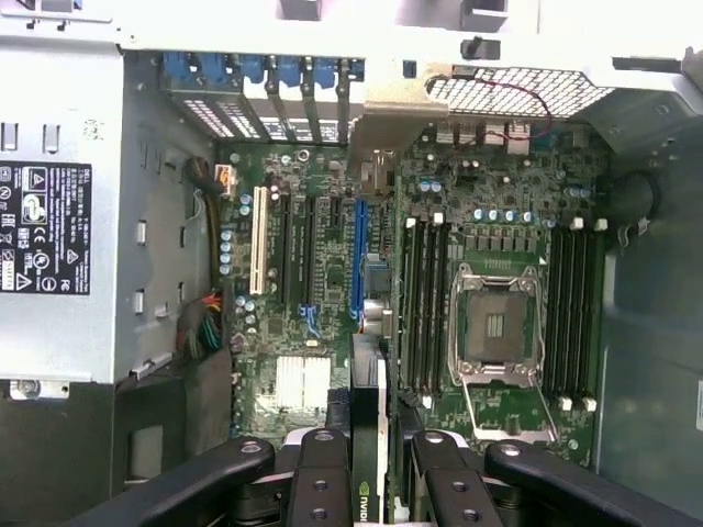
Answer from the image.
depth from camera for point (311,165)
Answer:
0.357 meters, roughly.
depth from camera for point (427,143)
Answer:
0.355 meters, roughly.
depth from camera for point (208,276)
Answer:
0.349 meters, roughly.
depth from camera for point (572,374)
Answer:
0.359 meters, roughly.
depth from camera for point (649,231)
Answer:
0.313 meters, roughly.
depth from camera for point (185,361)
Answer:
0.277 meters, roughly.
